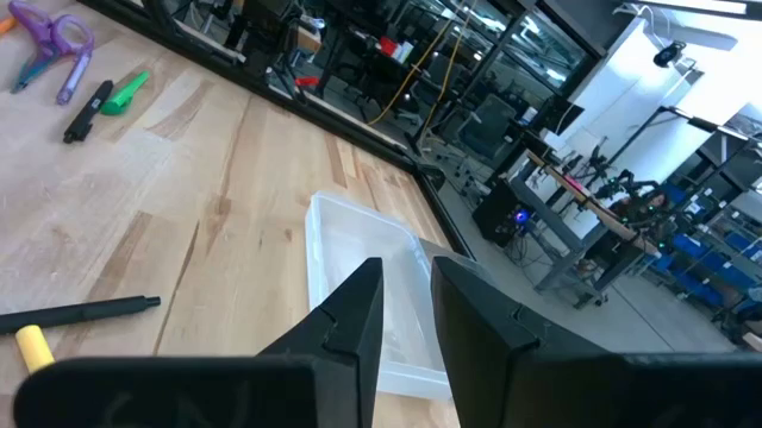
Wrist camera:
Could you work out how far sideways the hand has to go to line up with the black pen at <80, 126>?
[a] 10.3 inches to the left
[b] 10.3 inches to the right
[a]
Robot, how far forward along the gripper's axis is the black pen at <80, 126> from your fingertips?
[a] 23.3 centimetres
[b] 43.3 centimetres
[a]
